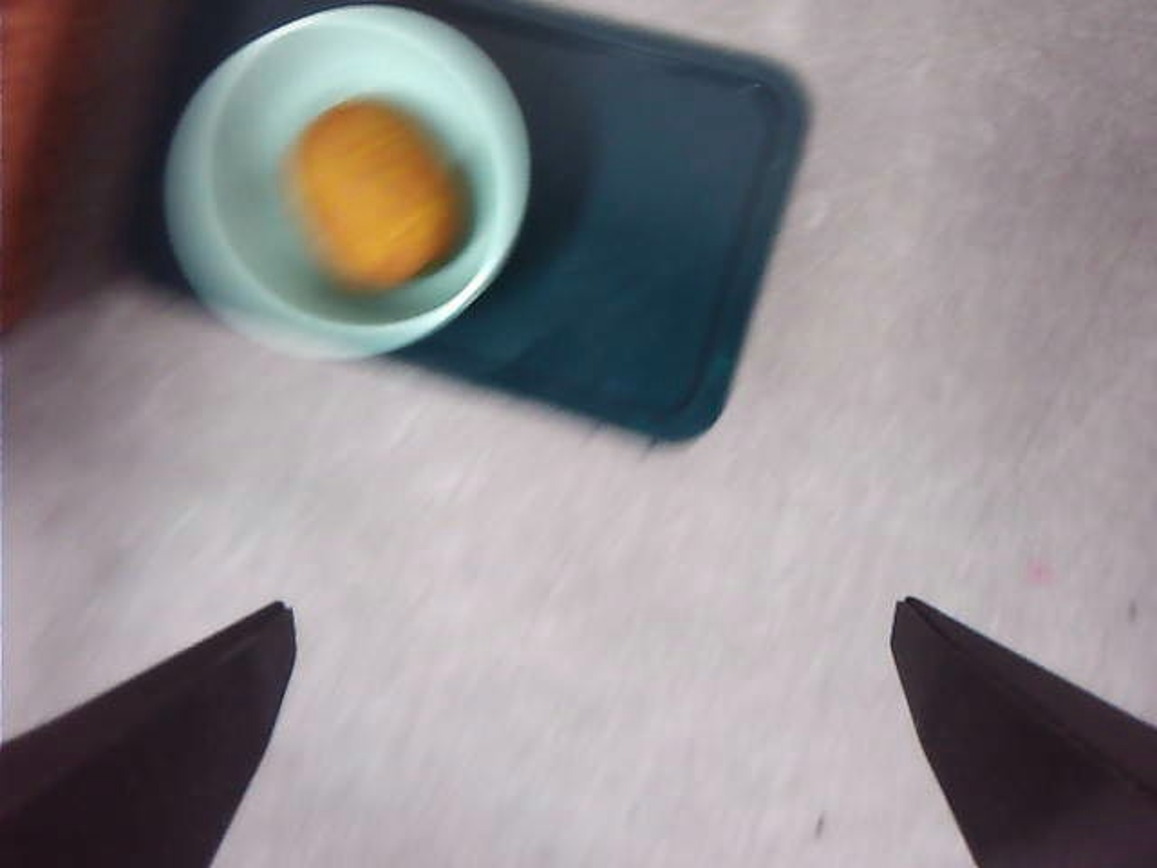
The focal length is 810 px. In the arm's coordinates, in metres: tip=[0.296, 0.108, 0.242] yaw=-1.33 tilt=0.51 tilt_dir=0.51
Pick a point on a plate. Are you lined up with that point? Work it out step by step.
Plate: at (669, 273)
Where the gripper would land: (668, 566)
Gap right in the picture ≈ 0.001 m
Gap up in the picture ≈ 0.120 m
Picture right, in the arm's axes = (cos(yaw), sin(yaw)) = (cos(-1.33), sin(-1.33)) = (0.238, -0.971)
Picture up, in the arm's axes = (-sin(yaw), cos(yaw)) = (0.971, 0.238)
Move = gap right × picture right + gap up × picture up = 0.001 × (0.238, -0.971) + 0.120 × (0.971, 0.238) = (0.117, 0.028) m
New position = tip + move = (0.296, 0.108) + (0.117, 0.028) = (0.413, 0.136) m
Length of the move = √(0.117² + 0.028²) = 0.120 m
Lined up (within 0.02 m)? 0.120 ≥ 0.02, so no
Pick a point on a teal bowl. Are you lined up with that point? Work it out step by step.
Teal bowl: at (219, 201)
Where the gripper would land: (668, 566)
Gap right in the picture ≈ -0.164 m
Gap up in the picture ≈ 0.135 m
Picture right, in the arm's axes = (cos(yaw), sin(yaw)) = (cos(-1.33), sin(-1.33)) = (0.238, -0.971)
Picture up, in the arm's axes = (-sin(yaw), cos(yaw)) = (0.971, 0.238)
Move = gap right × picture right + gap up × picture up = -0.164 × (0.238, -0.971) + 0.135 × (0.971, 0.238) = (0.092, 0.191) m
New position = tip + move = (0.296, 0.108) + (0.092, 0.191) = (0.388, 0.299) m
Length of the move = √(0.092² + 0.191²) = 0.212 m
Lined up (within 0.02 m)? 0.212 ≥ 0.02, so no
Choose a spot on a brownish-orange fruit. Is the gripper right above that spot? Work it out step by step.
Brownish-orange fruit: at (371, 192)
Where the gripper would land: (668, 566)
Gap right in the picture ≈ -0.108 m
Gap up in the picture ≈ 0.139 m
Picture right, in the arm's axes = (cos(yaw), sin(yaw)) = (cos(-1.33), sin(-1.33)) = (0.238, -0.971)
Picture up, in the arm's axes = (-sin(yaw), cos(yaw)) = (0.971, 0.238)
Move = gap right × picture right + gap up × picture up = -0.108 × (0.238, -0.971) + 0.139 × (0.971, 0.238) = (0.109, 0.138) m
New position = tip + move = (0.296, 0.108) + (0.109, 0.138) = (0.405, 0.246) m
Length of the move = √(0.109² + 0.138²) = 0.176 m
Lined up (within 0.02 m)? 0.176 ≥ 0.02, so no
